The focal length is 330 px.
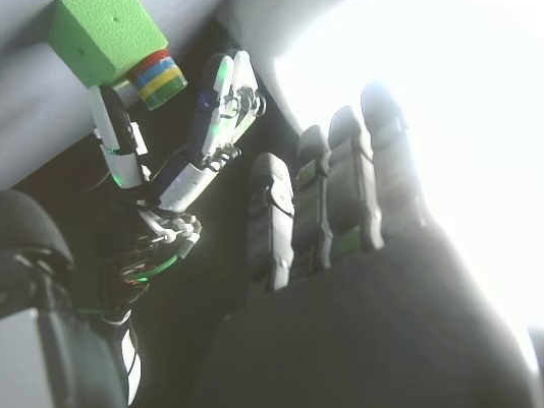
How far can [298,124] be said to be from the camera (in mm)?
720

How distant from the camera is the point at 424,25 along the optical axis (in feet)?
1.542

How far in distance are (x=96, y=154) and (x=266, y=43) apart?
1.608 ft

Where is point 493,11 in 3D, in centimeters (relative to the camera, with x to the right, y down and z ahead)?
(27.9, -24.4, 41.9)

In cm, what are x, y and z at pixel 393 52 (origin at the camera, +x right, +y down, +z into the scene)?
(18.4, -22.8, 51.3)

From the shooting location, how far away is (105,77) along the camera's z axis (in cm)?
28.7

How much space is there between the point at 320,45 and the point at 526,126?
0.338m

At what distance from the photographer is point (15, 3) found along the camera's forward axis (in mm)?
235

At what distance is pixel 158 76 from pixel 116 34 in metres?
0.040

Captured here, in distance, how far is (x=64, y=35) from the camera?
0.920 feet

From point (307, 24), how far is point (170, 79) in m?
0.325

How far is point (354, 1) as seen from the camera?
0.484 m

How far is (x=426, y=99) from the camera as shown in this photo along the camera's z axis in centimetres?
53.4

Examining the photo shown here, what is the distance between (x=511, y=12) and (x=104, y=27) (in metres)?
0.456

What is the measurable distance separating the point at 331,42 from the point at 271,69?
13.8cm

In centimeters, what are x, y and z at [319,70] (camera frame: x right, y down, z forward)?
(8.3, -23.1, 60.0)

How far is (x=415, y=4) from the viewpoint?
458 millimetres

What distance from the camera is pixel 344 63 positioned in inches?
22.22
